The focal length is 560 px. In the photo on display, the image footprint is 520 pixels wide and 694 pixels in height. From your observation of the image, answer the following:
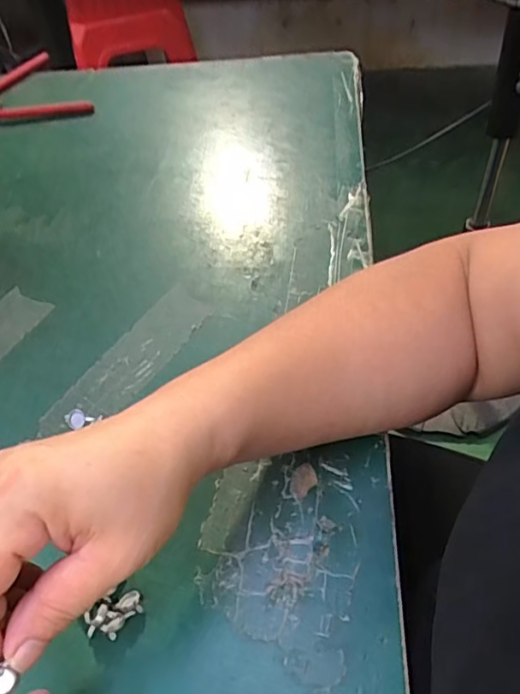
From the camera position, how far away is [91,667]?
0.844 feet

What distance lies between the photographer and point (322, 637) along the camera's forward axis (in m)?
0.255

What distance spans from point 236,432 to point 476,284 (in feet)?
0.515

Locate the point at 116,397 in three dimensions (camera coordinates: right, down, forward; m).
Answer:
(-0.092, 0.033, 0.360)

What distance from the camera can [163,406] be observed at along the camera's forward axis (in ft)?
0.778

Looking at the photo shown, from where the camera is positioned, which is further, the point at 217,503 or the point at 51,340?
the point at 51,340

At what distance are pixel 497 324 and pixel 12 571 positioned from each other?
0.827ft

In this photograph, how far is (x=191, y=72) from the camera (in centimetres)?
61.9

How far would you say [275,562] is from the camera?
0.280m

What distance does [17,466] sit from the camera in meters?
0.195

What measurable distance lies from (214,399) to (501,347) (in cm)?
16.1

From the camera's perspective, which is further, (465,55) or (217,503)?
(465,55)

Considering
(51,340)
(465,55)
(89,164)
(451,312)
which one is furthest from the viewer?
(465,55)

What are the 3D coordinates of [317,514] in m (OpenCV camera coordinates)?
(0.031, 0.091, 0.294)

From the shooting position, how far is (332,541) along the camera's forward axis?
0.284 metres

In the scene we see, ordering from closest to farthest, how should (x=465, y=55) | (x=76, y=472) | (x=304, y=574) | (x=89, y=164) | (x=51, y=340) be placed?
1. (x=76, y=472)
2. (x=304, y=574)
3. (x=51, y=340)
4. (x=89, y=164)
5. (x=465, y=55)

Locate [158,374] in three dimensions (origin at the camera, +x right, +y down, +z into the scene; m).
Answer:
(-0.067, 0.019, 0.371)

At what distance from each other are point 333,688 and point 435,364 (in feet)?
0.549

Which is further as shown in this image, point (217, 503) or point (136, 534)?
point (217, 503)

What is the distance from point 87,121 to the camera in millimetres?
578

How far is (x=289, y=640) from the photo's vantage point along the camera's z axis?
10.06 inches

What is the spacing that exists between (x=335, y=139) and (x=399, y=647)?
0.427m

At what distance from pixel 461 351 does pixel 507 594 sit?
0.138 m
